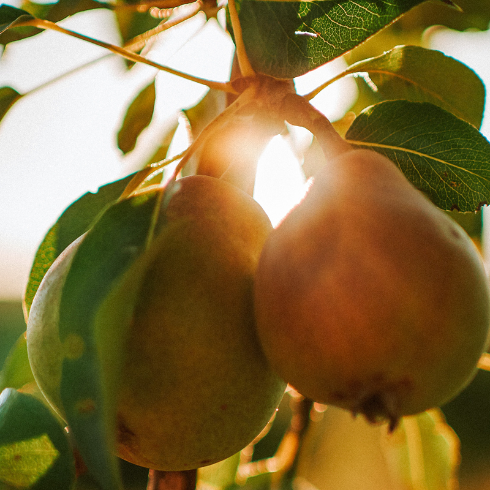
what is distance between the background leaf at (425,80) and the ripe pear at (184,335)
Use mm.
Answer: 129
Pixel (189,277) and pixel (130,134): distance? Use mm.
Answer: 146
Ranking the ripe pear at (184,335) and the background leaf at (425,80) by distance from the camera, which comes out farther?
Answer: background leaf
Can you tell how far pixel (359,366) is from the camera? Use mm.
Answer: 162
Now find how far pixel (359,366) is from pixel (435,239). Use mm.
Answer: 35
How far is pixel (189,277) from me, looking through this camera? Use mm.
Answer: 184
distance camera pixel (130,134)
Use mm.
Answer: 313
